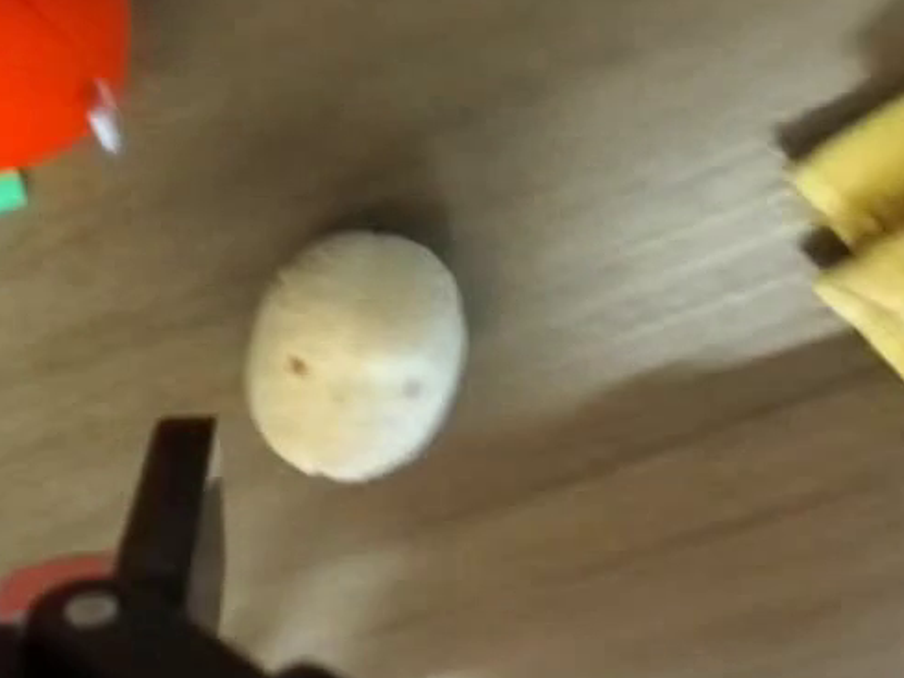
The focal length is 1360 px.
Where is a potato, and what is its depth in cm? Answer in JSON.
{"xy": [357, 353], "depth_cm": 25.1}
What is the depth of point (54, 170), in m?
0.25
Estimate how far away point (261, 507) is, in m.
0.32
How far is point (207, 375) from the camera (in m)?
0.29
